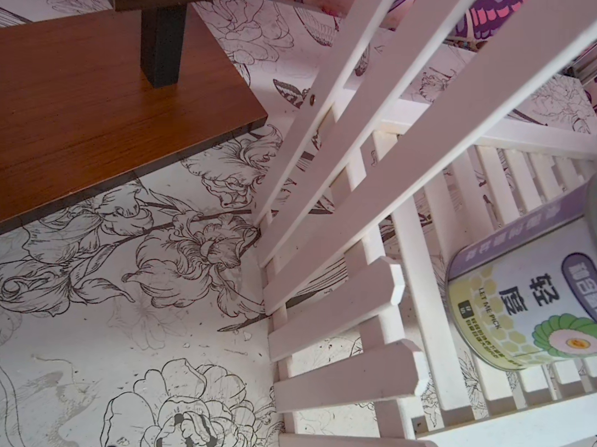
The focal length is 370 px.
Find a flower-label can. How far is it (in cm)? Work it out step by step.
Position in the image: (589, 280)
Opposite edges: (565, 195), (590, 356)
Apparent size = √((590 − 565)² + (356 − 195)²) = 163 px
Actual size ≈ 6.8 cm
Distance = focal length × actual size ÷ apparent size = 370 × 6.8 ÷ 163 = 15.4 cm
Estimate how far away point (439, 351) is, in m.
0.199
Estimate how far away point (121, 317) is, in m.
0.270
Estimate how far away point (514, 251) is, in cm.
17.7
